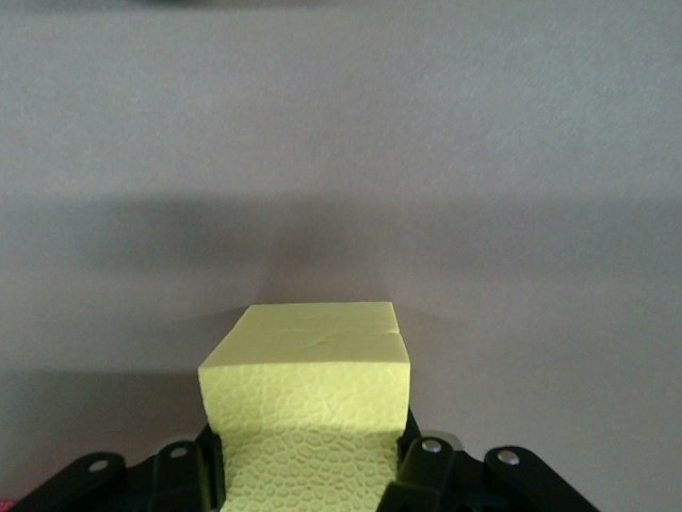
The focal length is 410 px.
Point (68, 420) is at a depth of 193mm.
The camera sees the yellow block at (309, 374) at a depth of 118mm.
The depth at point (598, 402) is 181mm.
As far as I can tell, point (330, 196) is 164mm from the camera.
The range from the camera to point (538, 354) is 177mm.
From the viewpoint of this photo, point (528, 392) is 181mm away.
